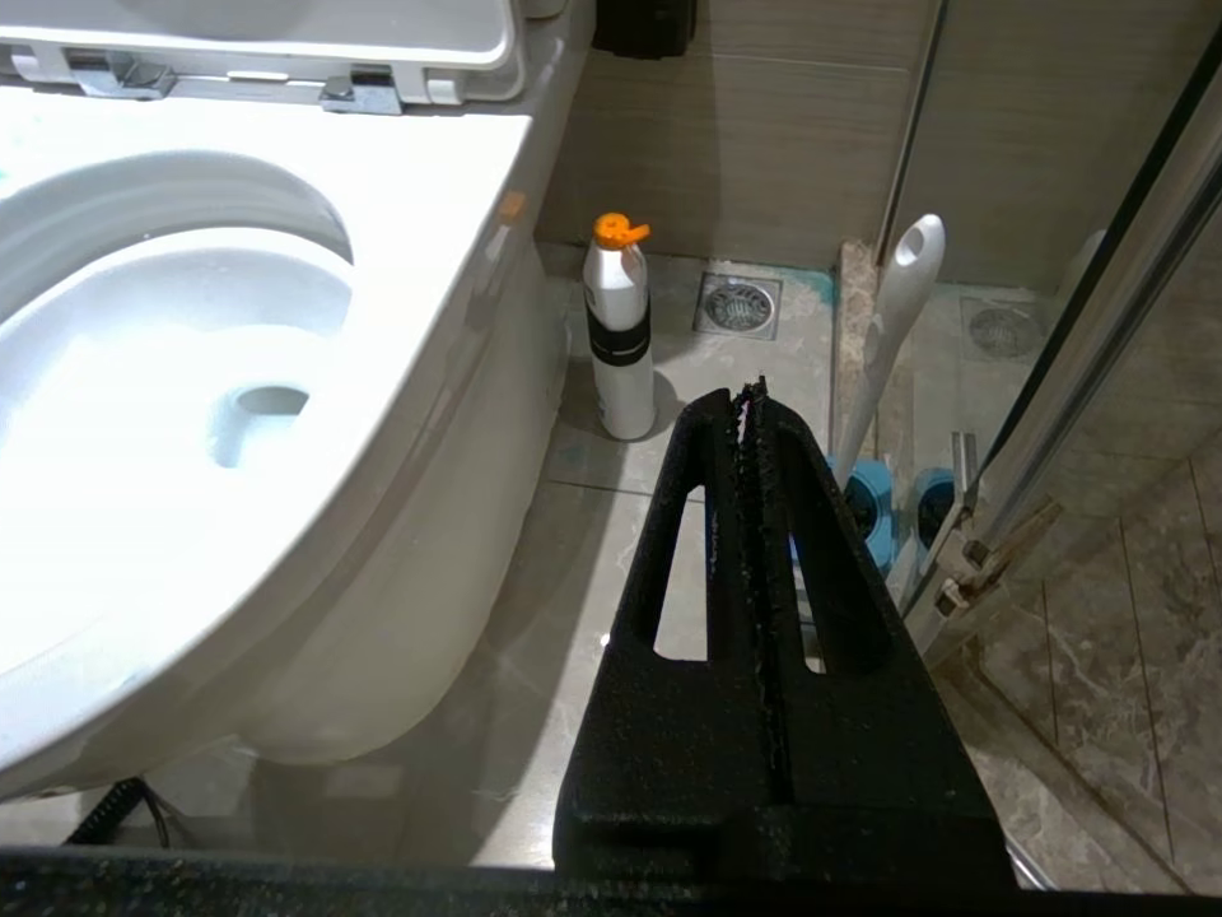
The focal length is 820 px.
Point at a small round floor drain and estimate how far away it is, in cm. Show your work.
Position in the image: (735, 303)
Edges: (703, 307), (772, 307)
Span in pixels = 772 - 703 = 69 px
Real span: about 8.2 cm
Depth = focal length * real span / span in pixels = 820 * 8.2 / 69 = 97.4 cm
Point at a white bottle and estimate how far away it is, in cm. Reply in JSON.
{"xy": [616, 265], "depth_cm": 68.4}
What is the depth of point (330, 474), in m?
0.387
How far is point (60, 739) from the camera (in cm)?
31.9
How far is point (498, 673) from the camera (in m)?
0.745
